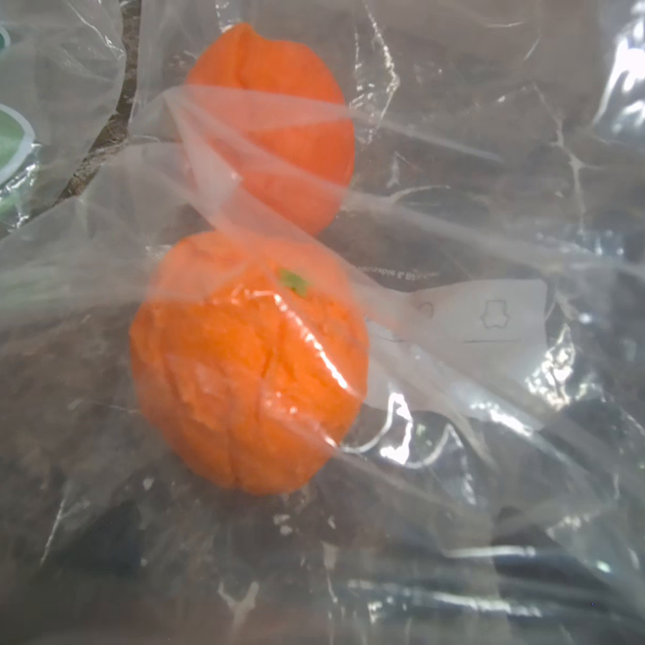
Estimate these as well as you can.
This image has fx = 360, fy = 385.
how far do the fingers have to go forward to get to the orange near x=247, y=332 2.3 cm
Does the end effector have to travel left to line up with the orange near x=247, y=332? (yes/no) yes
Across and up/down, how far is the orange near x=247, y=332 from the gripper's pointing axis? 1.8 cm left, 4.2 cm up
